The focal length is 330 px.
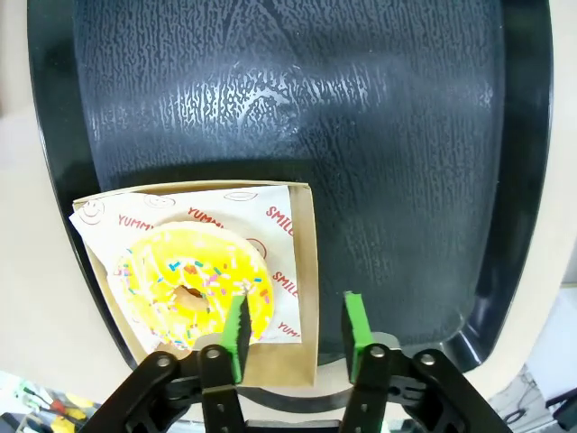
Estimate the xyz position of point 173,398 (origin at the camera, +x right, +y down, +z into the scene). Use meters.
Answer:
(-0.040, 0.058, 0.094)

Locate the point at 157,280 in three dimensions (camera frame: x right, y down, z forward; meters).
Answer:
(-0.073, 0.030, 0.165)

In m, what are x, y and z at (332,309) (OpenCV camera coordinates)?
(0.027, 0.058, 0.216)

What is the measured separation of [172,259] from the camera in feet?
0.521

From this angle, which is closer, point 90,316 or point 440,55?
point 440,55

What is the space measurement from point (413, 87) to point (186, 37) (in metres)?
0.121

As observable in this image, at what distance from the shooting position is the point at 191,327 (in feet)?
0.586

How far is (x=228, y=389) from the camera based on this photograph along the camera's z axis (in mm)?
85

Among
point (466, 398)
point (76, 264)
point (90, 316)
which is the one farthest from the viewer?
point (90, 316)

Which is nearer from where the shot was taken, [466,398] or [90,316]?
[466,398]

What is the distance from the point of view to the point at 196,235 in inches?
6.14

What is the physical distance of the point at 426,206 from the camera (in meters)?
0.181

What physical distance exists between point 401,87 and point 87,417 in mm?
908

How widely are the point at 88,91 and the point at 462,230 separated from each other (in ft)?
0.800

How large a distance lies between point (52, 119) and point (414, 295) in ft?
0.837

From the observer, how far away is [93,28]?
139 millimetres

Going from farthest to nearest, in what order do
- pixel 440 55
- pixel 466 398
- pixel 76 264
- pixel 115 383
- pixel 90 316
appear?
pixel 115 383, pixel 90 316, pixel 76 264, pixel 440 55, pixel 466 398

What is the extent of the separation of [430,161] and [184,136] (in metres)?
0.136

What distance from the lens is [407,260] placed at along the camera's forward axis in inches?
7.78

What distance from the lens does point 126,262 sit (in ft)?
0.537

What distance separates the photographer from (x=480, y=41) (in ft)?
0.453

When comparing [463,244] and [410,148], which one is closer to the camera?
[410,148]

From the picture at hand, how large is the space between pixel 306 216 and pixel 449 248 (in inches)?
3.95
